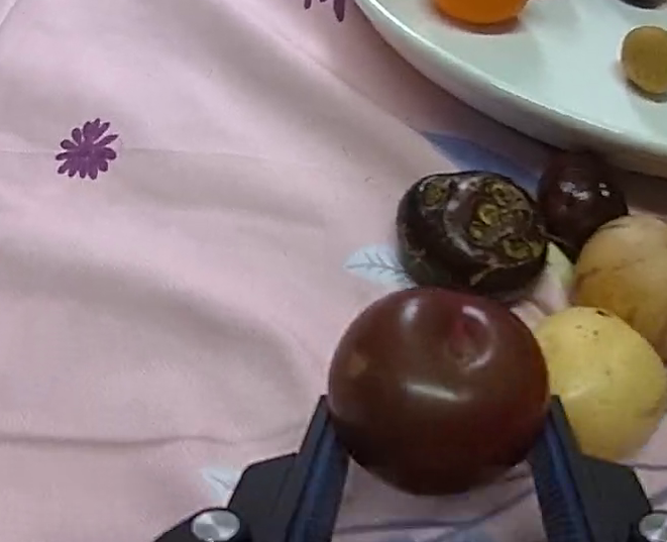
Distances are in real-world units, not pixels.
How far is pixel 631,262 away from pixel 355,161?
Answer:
~98 millimetres
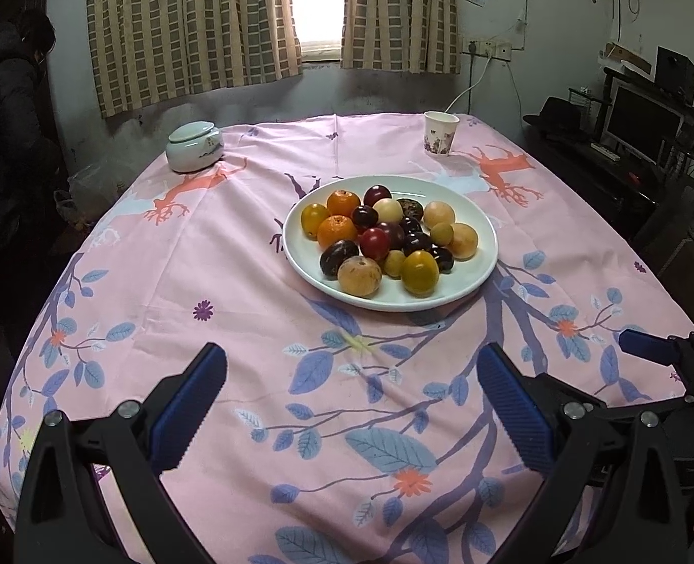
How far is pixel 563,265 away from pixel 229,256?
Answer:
~432 millimetres
